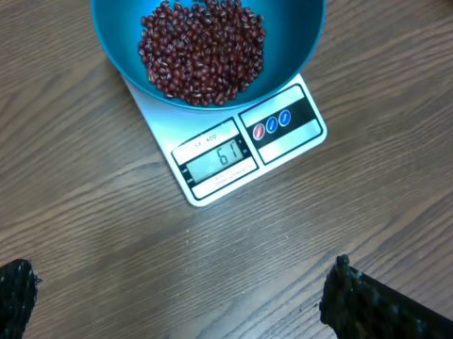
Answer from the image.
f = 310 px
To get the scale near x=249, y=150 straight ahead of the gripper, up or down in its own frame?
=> It's down in the gripper's frame.
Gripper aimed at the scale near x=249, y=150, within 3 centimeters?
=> no
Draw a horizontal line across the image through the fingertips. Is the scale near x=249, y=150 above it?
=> Yes.
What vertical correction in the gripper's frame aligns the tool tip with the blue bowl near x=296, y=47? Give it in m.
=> Move the gripper 0.053 meters up.
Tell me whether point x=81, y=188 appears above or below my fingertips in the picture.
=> In the picture, point x=81, y=188 is above the fingertips.
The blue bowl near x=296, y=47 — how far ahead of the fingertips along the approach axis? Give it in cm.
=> Close to 18.9 centimeters.
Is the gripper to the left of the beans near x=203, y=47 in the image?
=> yes
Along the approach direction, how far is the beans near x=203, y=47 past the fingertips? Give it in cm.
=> 22.3 centimeters more.
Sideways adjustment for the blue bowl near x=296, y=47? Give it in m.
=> My estimate is 0.088 meters to the right.
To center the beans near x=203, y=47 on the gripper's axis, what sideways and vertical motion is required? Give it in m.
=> Move the gripper 0.016 meters to the right and 0.051 meters up.
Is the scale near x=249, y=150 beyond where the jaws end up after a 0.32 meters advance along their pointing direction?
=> no
